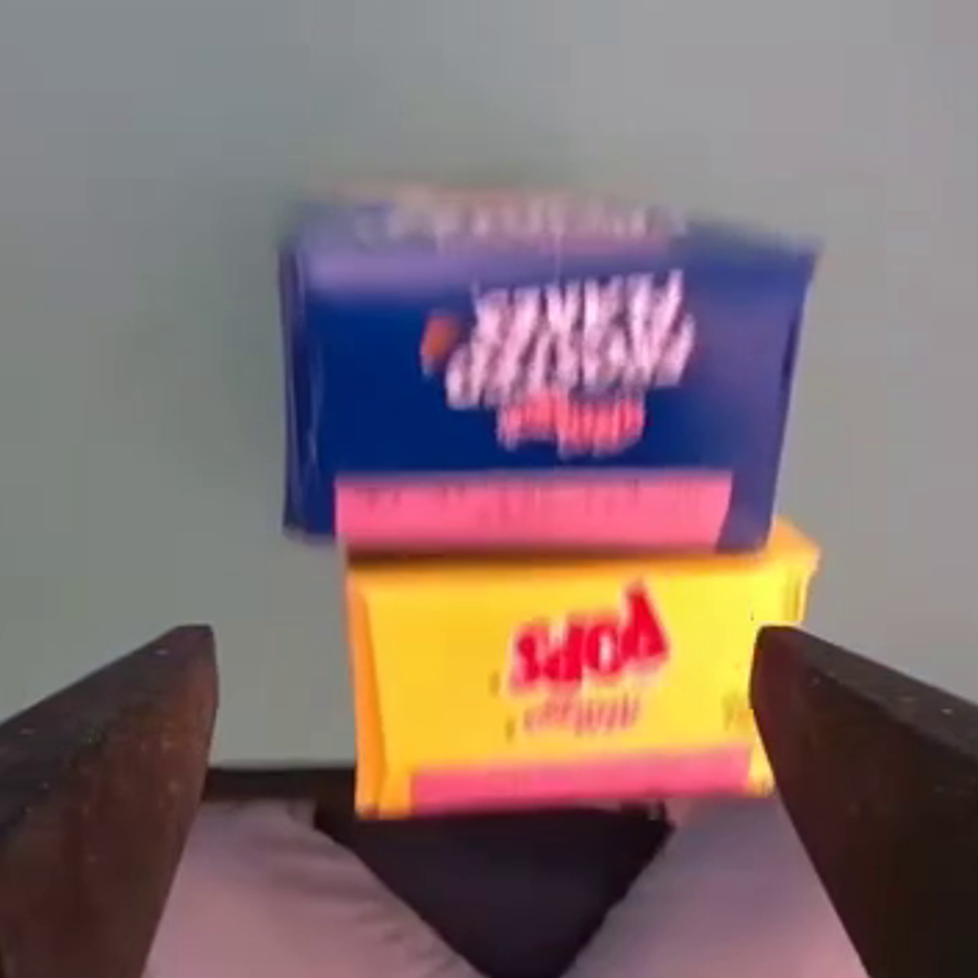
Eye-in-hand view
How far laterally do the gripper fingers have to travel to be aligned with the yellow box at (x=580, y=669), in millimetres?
right by 18
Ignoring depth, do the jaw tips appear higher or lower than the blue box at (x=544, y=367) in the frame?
lower
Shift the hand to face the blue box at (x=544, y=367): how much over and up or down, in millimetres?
right by 10, then up by 30
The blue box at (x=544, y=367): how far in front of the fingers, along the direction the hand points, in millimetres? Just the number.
34
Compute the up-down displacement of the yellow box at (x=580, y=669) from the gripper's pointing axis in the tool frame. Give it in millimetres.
down by 18
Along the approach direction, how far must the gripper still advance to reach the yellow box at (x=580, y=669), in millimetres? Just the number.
30
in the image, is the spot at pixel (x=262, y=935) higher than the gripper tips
no
